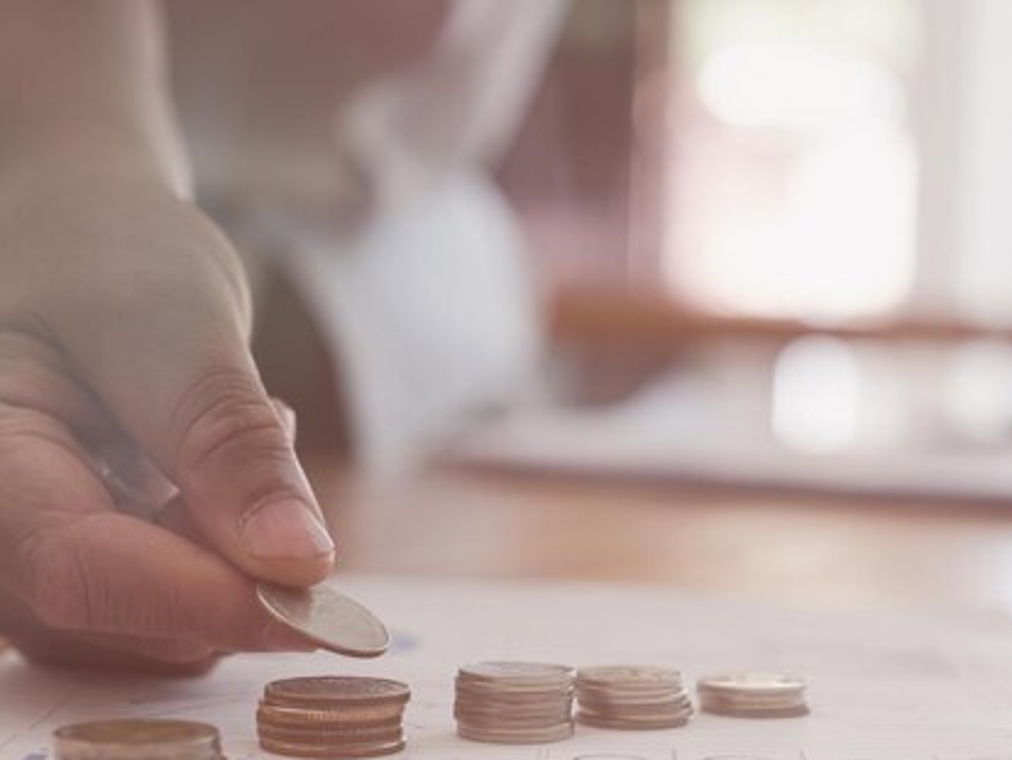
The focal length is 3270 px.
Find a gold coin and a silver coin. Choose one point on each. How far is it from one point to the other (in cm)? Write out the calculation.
Gold coin: pixel (135, 736), depth ≈ 45.3 cm
Silver coin: pixel (326, 619), depth ≈ 49.4 cm
Gap across the image ≈ 2.8 cm
Depth gap = 49.4 - 45.3 = 4.1 cm
Total distance = √(gap across the image² + depth gap²) = √(2.8² + 4.1²) = 5.0 cm
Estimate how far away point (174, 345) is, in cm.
51.9
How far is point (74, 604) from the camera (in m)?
0.50
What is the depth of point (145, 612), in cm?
49.6
